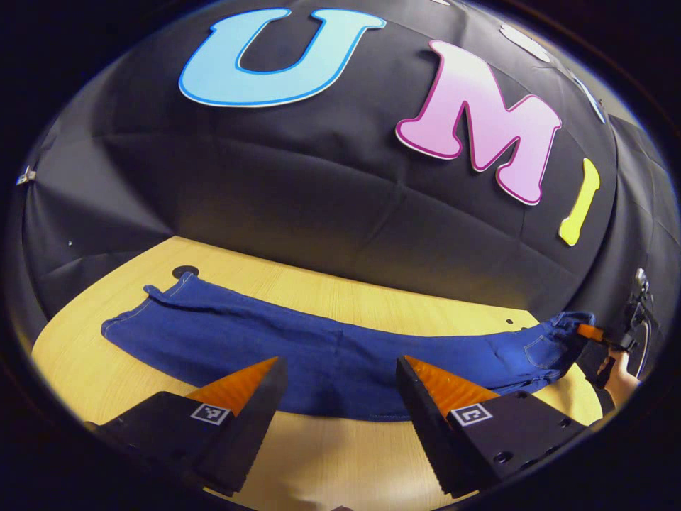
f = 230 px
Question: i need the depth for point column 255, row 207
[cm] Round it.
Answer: 38 cm.

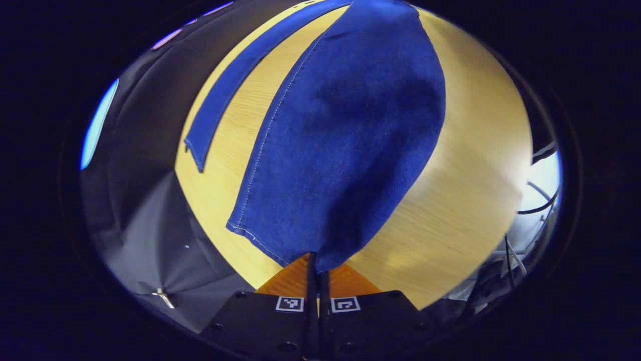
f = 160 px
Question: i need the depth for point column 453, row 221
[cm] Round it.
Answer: 9 cm.

